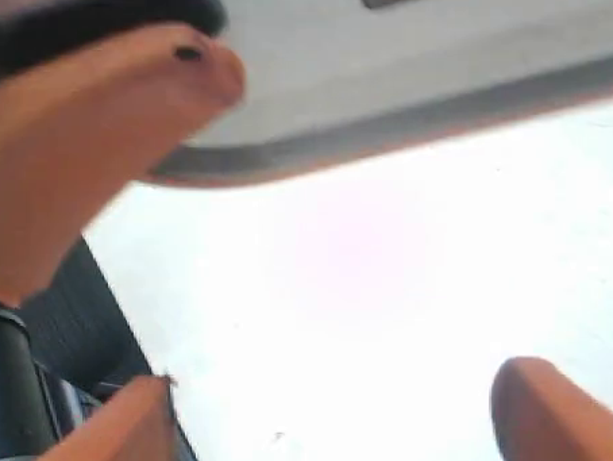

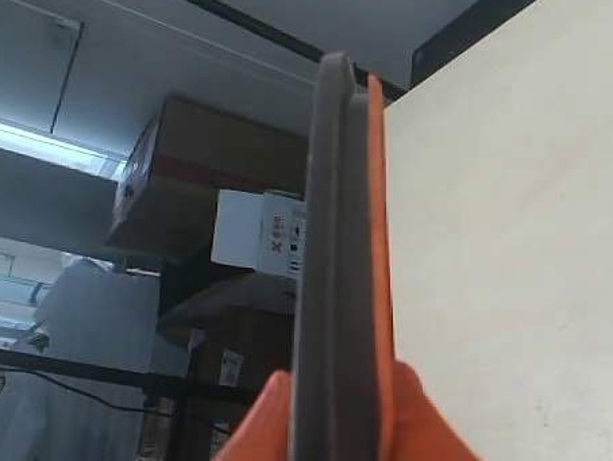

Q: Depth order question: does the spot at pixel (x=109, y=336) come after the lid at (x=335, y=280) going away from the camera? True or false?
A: True.
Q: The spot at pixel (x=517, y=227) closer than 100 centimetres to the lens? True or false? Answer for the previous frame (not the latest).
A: True.
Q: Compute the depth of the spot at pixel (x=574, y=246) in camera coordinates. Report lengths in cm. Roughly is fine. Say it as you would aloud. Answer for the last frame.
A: Fifty-two centimetres.
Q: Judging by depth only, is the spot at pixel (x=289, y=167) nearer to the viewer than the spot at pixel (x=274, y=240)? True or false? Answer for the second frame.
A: False.
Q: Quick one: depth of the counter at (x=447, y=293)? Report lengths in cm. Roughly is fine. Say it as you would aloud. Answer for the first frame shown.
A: Forty-four centimetres.
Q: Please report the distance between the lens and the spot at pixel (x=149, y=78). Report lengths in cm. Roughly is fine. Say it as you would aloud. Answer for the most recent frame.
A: One hundred eighty-seven centimetres.
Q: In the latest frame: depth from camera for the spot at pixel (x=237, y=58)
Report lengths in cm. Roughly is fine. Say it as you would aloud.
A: One hundred seventy-seven centimetres.
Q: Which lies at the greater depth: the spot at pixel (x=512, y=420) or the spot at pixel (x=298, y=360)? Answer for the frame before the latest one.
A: The spot at pixel (x=298, y=360).
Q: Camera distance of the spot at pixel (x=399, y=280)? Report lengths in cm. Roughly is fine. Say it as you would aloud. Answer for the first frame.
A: Forty-six centimetres.
